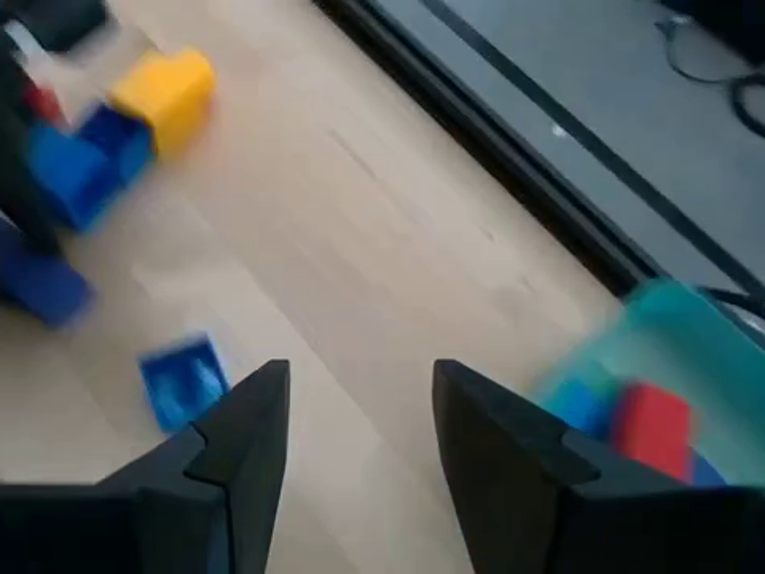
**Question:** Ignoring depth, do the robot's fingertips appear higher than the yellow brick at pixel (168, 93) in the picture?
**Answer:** No

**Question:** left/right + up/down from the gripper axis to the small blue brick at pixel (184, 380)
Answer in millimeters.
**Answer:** 65 mm left; 57 mm down

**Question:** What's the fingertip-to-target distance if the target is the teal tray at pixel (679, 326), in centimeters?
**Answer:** 19.7 cm

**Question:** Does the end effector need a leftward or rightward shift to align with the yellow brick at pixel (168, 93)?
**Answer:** Left

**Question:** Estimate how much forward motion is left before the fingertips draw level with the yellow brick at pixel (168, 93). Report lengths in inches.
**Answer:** 7.5 in

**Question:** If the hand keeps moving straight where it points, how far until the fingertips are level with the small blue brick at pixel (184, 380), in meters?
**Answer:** 0.096 m

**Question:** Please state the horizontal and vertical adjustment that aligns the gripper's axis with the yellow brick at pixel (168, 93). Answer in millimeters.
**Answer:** 86 mm left; 57 mm up

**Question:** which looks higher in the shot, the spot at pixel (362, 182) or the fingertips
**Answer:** The spot at pixel (362, 182)

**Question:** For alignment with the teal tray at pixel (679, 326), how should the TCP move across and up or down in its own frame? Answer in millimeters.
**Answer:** 155 mm right; 41 mm down

